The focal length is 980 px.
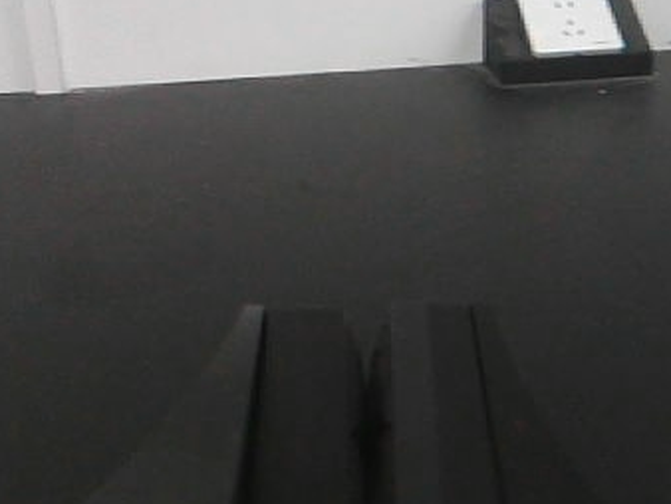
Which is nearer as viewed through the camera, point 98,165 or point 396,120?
point 98,165

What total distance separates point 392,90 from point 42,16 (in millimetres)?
330

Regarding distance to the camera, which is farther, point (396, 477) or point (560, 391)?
point (560, 391)

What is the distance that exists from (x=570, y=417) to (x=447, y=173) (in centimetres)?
28.8

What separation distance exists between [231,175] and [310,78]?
0.824 ft

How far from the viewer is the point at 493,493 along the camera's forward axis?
88mm

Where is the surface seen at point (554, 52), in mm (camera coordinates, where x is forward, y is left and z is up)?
(862, -197, 178)

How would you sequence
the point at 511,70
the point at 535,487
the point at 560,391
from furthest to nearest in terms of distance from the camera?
the point at 511,70 > the point at 560,391 > the point at 535,487

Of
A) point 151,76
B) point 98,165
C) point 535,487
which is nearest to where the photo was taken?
point 535,487

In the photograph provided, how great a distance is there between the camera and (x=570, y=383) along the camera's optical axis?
0.445 metres

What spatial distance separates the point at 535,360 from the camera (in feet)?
1.519

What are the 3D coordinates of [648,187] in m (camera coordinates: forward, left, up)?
(0.640, -0.206, 0.042)

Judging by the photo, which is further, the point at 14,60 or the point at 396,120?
the point at 14,60

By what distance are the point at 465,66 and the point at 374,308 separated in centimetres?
47.8

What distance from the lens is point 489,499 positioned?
87 millimetres

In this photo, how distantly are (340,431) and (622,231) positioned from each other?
516 millimetres

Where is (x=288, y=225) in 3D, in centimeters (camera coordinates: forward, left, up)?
(61.9, 2.9, 1.7)

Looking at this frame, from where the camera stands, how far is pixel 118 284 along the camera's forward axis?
1.835ft

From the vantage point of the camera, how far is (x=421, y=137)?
0.752m

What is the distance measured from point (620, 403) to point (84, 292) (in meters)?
0.289

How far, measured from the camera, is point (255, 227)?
619 millimetres

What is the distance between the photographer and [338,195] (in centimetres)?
66.0

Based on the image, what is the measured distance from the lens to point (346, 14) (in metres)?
0.920
